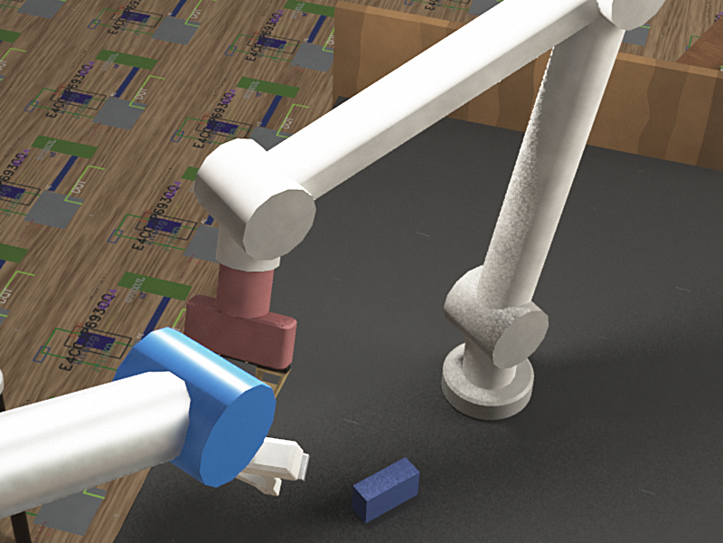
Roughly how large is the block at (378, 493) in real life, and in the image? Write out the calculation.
True size ≈ 9.3 cm
Endpoints: (352, 508), (418, 471)
Size in pixels = sqrt((418 - 352)^2 + (508 - 471)^2) = 76 px
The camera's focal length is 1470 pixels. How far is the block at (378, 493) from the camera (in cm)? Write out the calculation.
Distance from the camera = focal length * true size / size in pixels = 1470 * 9.3 / 76 = 179.9 cm
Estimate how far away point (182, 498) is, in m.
1.827
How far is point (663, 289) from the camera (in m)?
2.136
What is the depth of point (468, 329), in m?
1.867
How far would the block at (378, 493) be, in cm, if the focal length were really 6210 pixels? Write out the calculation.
Distance from the camera = focal length * true size / size in pixels = 6210 * 9.3 / 76 = 759.9 cm
